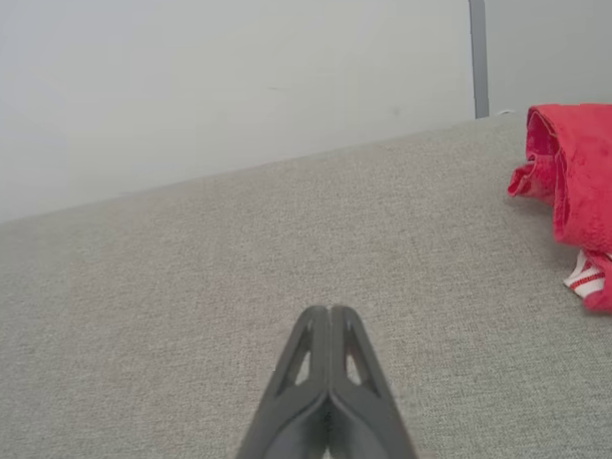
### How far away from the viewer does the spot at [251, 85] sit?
62.3cm

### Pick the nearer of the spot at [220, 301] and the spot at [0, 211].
the spot at [220, 301]

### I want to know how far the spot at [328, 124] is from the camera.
65.3cm

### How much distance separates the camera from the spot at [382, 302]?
25.9cm

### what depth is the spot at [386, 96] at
63.9cm

